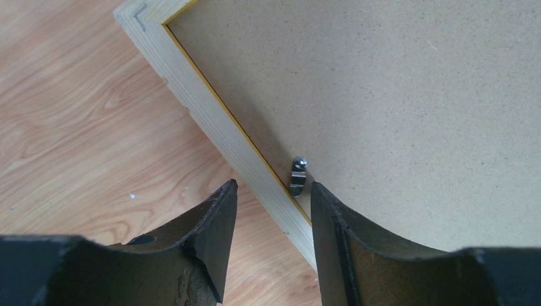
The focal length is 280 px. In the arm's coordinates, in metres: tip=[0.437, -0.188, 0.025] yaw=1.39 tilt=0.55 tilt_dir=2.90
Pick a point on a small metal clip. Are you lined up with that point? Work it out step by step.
Small metal clip: at (299, 165)
Going straight down, the gripper lands at: (272, 184)
Offset right in the picture: about 0.016 m
Offset up in the picture: about 0.009 m
Picture right, in the arm's axes = (cos(yaw), sin(yaw)) = (cos(1.39), sin(1.39)) = (0.180, 0.984)
Picture up, in the arm's axes = (-sin(yaw), cos(yaw)) = (-0.984, 0.180)
Move = offset right * picture right + offset up * picture up = 0.016 * (0.180, 0.984) + 0.009 * (-0.984, 0.180) = (-0.006, 0.017) m
Target = tip + move = (0.437, -0.188) + (-0.006, 0.017) = (0.431, -0.171) m
Distance to move = sqrt((-0.006)^2 + 0.017^2) = 0.018 m
Lined up (within 0.02 m)? 0.018 < 0.02, so yes
